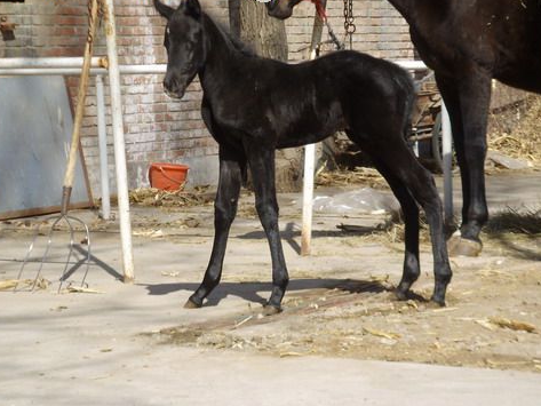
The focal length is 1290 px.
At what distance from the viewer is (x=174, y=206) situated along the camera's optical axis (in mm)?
12715

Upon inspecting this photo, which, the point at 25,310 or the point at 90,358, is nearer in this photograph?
the point at 90,358

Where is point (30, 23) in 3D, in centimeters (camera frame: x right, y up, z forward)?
(-238, 178, 1281)

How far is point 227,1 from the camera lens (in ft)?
48.0

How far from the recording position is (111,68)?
324 inches

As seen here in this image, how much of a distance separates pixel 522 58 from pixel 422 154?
7.50 metres

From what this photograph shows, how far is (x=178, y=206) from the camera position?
41.8 ft

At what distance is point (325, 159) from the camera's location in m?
15.4

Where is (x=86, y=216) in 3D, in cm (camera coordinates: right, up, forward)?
(-169, -13, 1186)

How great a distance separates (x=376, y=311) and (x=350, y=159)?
8739 mm

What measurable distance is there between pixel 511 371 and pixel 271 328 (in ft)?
4.75

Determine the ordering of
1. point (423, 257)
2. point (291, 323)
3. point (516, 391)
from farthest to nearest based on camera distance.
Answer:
point (423, 257) → point (291, 323) → point (516, 391)

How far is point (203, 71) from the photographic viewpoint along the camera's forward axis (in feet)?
23.7

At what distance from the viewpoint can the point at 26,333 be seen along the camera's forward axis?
676 centimetres

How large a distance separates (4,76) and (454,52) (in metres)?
4.41

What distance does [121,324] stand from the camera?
6.93 metres

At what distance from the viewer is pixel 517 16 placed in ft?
28.9

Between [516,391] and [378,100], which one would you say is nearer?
[516,391]

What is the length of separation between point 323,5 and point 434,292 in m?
2.48

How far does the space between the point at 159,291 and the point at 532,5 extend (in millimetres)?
3253

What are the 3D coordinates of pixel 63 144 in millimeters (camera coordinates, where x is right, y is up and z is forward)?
(-2026, 571, 12650)

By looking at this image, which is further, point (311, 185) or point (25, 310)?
point (311, 185)

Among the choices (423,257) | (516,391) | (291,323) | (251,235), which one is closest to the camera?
(516,391)
